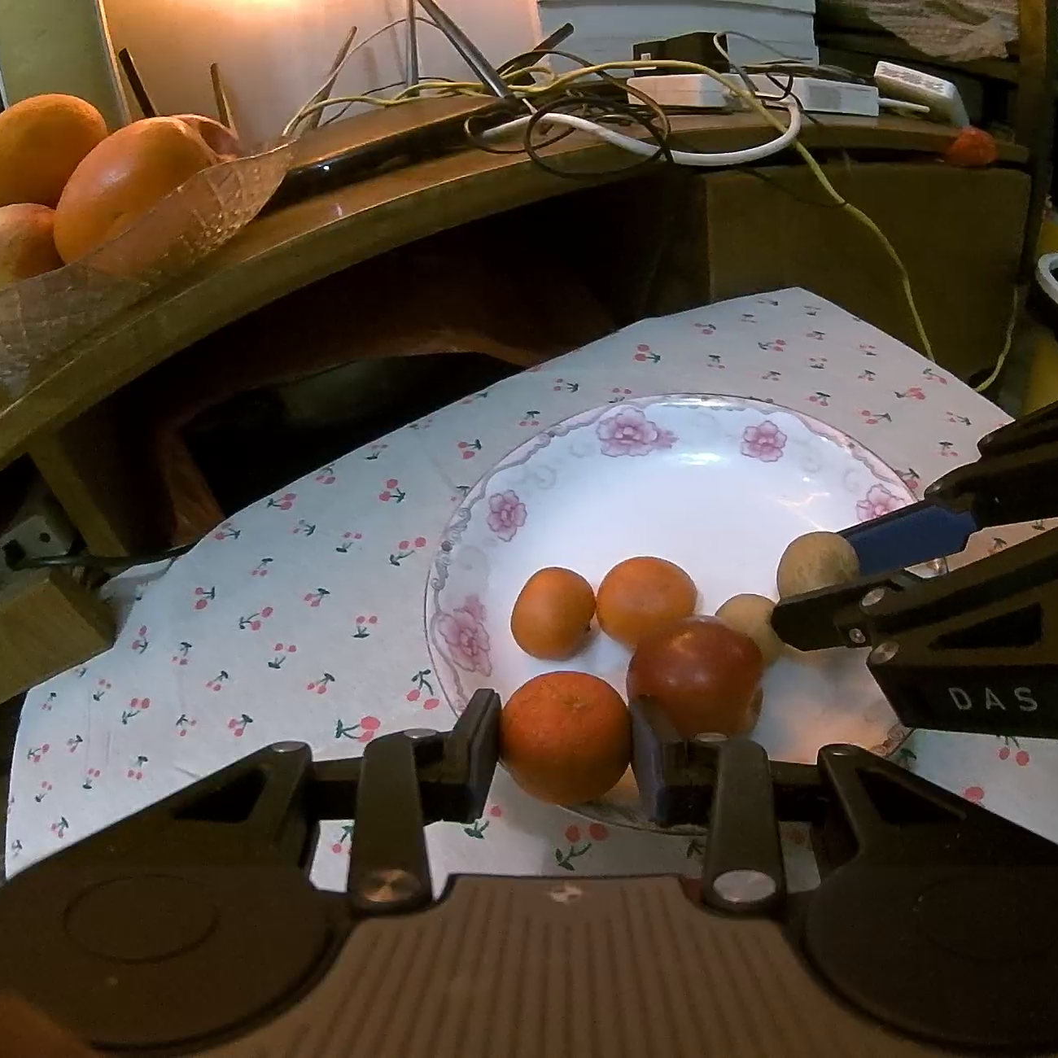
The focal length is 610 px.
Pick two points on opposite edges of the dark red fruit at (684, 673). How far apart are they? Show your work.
Real span ≈ 3.8 cm
Opposite edges: (632, 659), (759, 693)
Span in the image = sqrt((759 - 632)^2 + (693 - 659)^2) = 131 px
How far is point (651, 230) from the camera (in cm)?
36.0
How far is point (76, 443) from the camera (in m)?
0.238
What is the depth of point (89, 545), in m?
0.266
